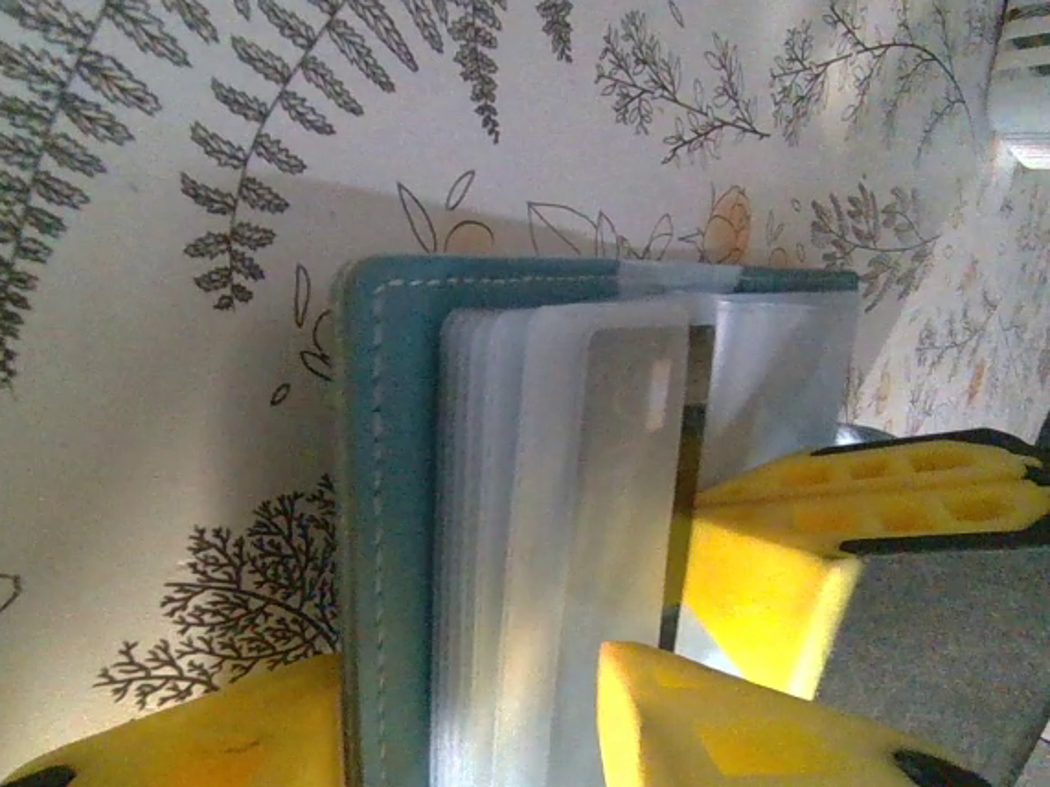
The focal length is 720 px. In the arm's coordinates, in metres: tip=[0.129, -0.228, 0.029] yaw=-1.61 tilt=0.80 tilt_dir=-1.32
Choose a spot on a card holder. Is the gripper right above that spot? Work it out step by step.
Card holder: at (366, 530)
Going straight down, the gripper lands at: (481, 682)
Offset right in the picture ≈ -0.014 m
Offset up in the picture ≈ 0.025 m
Picture right, in the arm's axes = (cos(yaw), sin(yaw)) = (cos(-1.61), sin(-1.61)) = (-0.039, -0.999)
Picture up, in the arm's axes = (-sin(yaw), cos(yaw)) = (0.999, -0.039)
Move = offset right × picture right + offset up × picture up = -0.014 × (-0.039, -0.999) + 0.025 × (0.999, -0.039) = (0.026, 0.013) m
New position = tip + move = (0.129, -0.228) + (0.026, 0.013) = (0.155, -0.215) m
Distance to move = √(0.026² + 0.013²) = 0.029 m
Lined up (within 0.02 m)? 0.029 ≥ 0.02, so no
